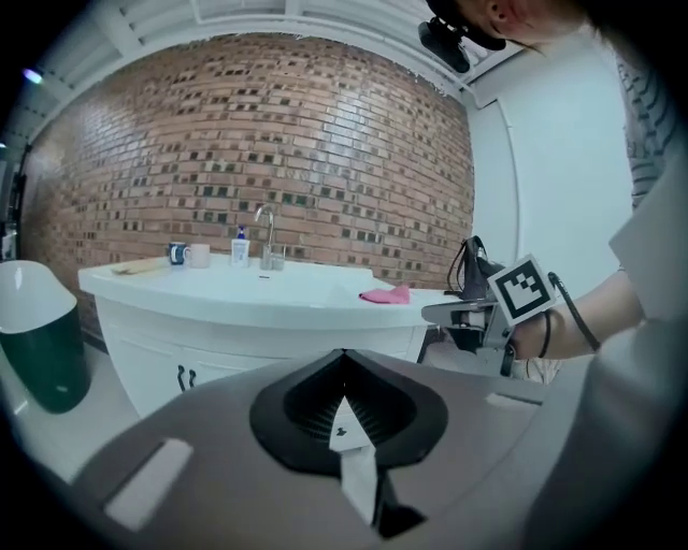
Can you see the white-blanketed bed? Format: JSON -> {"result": false}
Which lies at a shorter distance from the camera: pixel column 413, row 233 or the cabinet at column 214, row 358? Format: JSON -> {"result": "cabinet at column 214, row 358"}
